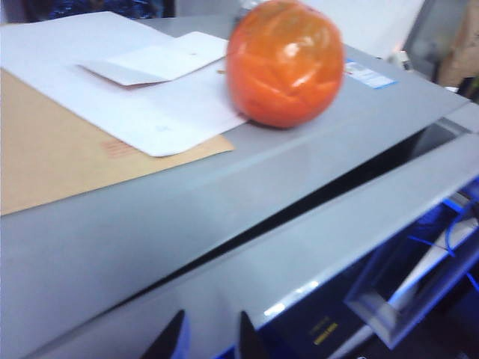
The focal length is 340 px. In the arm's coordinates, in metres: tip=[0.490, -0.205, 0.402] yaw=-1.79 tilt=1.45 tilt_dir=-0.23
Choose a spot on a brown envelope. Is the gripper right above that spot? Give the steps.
Brown envelope: at (45, 149)
Spot straight below the gripper: (209, 347)
Error right in the picture ≈ -0.090 m
Error up in the picture ≈ 0.091 m
Picture right, in the arm's axes = (cos(yaw), sin(yaw)) = (cos(-1.79), sin(-1.79)) = (-0.217, -0.976)
Picture up, in the arm's axes = (-sin(yaw), cos(yaw)) = (0.976, -0.217)
Move = error right × picture right + error up × picture up = -0.090 × (-0.217, -0.976) + 0.091 × (0.976, -0.217) = (0.108, 0.068) m
New position = tip + move = (0.490, -0.205) + (0.108, 0.068) = (0.598, -0.137) m
Distance to move = √(0.108² + 0.068²) = 0.128 m
Lined up (within 0.02 m)? 0.128 ≥ 0.02, so no
